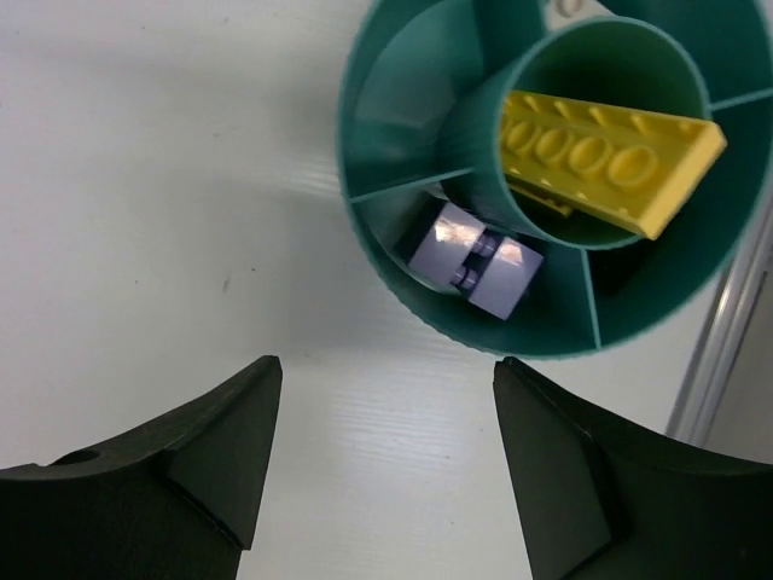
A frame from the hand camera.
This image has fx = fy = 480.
My fingers vs the yellow lego at (626,166): how far apart, left to right? Right: 2.7 in
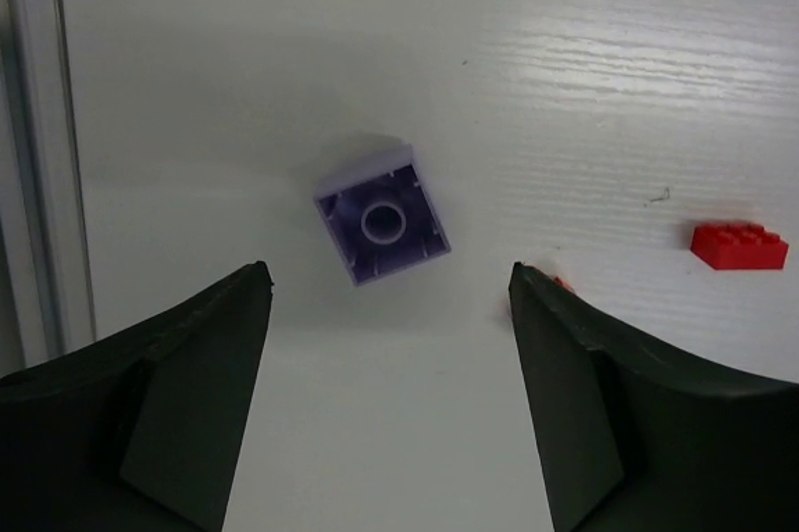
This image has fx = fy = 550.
My fingers vs the small red plastic brick at (727,246): how far apart, left to right? Right: 4.3 in
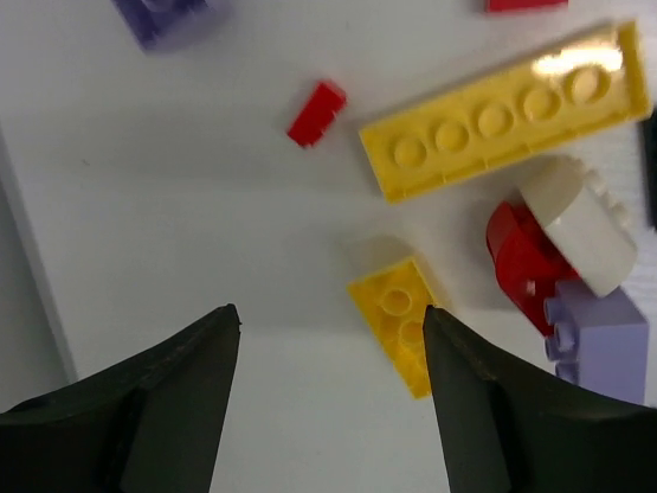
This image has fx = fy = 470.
My fingers vs the lilac brick at (168,10): how far apart, left to right? Left: 2.1 in
